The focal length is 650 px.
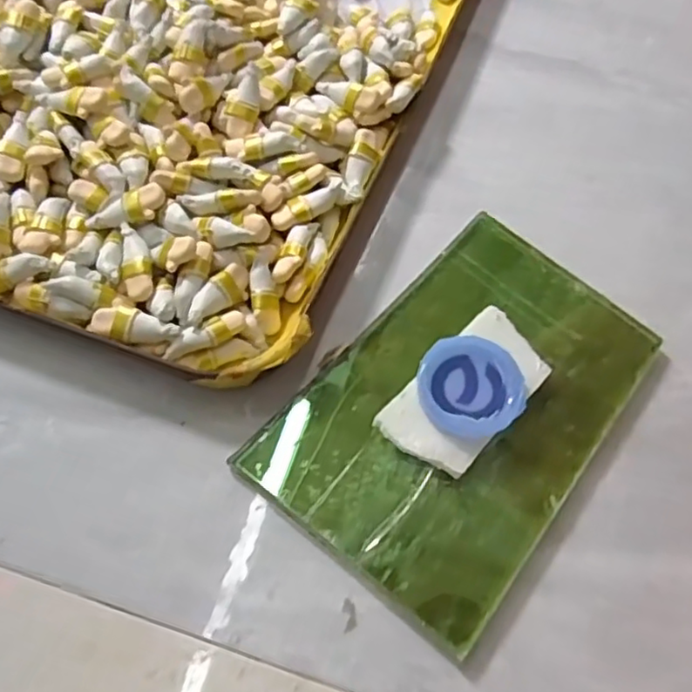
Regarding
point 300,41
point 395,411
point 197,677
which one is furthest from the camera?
point 300,41

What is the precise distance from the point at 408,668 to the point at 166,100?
16.2 centimetres

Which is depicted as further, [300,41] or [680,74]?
[680,74]

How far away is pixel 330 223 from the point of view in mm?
189

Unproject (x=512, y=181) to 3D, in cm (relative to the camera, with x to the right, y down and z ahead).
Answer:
(5.4, -5.4, 21.0)

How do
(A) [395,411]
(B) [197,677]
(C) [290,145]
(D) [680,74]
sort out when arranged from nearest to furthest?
1. (B) [197,677]
2. (A) [395,411]
3. (C) [290,145]
4. (D) [680,74]

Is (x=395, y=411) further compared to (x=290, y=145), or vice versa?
(x=290, y=145)

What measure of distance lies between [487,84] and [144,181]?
0.127m

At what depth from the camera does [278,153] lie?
0.186 metres

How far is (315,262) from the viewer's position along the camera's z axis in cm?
17.7

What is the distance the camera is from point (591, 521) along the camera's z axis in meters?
0.158

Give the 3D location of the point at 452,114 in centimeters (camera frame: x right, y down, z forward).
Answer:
(3.7, -8.0, 22.4)

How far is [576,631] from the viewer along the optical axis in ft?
0.484

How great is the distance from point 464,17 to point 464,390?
158 mm

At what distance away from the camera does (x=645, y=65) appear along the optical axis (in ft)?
0.785

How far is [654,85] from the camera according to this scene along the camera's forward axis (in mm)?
233

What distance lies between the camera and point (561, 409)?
16.7 centimetres

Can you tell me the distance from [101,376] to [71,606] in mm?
56

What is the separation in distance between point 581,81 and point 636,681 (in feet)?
0.635

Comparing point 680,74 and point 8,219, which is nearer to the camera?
point 8,219

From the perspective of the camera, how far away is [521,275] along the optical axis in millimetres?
187

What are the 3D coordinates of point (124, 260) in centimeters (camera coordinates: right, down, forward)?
(-5.9, -2.3, 17.0)

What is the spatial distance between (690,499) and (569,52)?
0.168 metres
